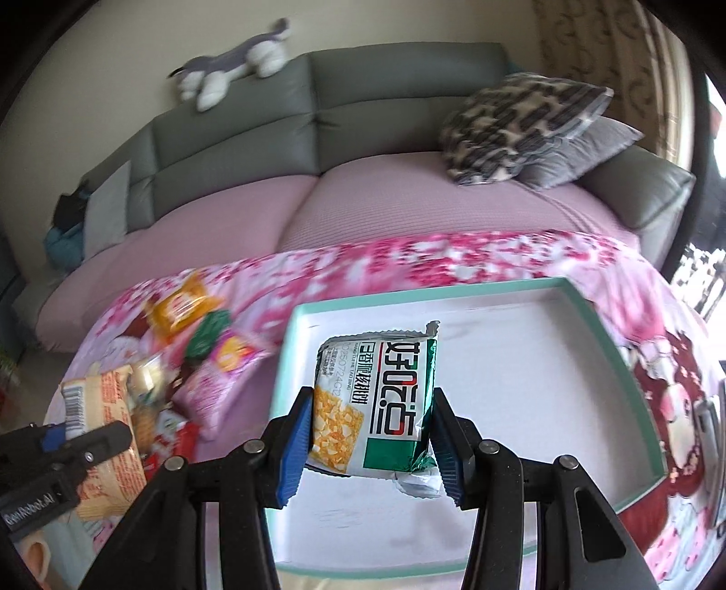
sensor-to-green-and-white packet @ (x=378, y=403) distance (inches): 4.1
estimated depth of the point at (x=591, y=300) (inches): 10.1
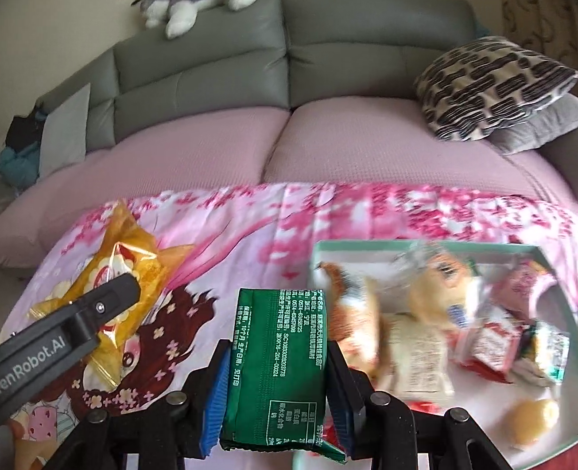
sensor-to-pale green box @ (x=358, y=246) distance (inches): 10.8
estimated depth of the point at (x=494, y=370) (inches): 5.9
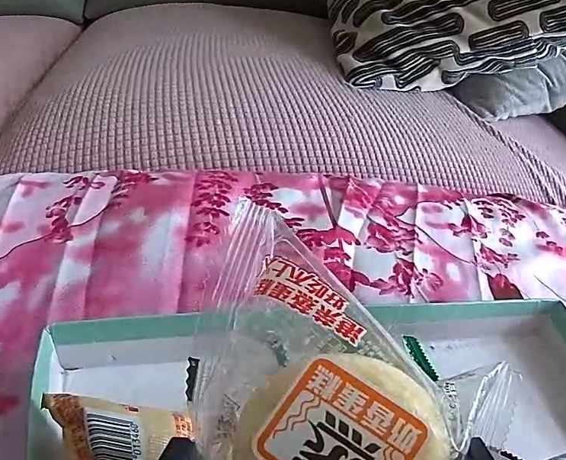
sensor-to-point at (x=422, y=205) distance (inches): 14.1
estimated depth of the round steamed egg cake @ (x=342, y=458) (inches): 3.4
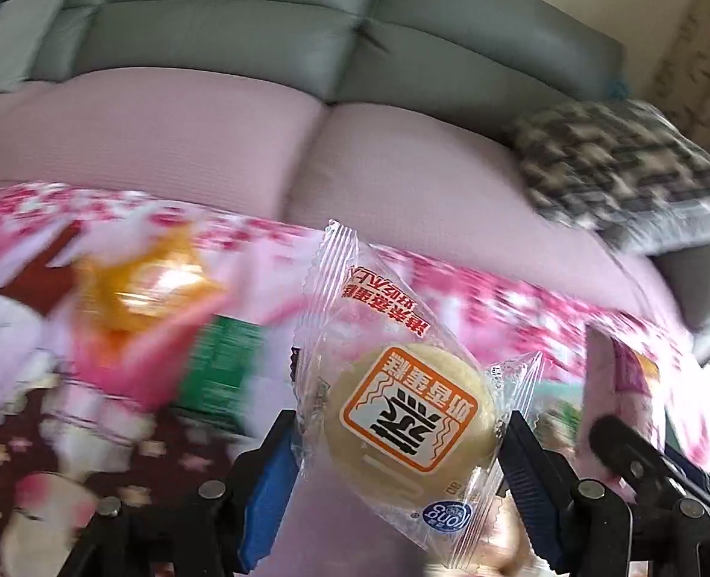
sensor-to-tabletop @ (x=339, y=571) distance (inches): 6.1
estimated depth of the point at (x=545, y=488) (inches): 2.7
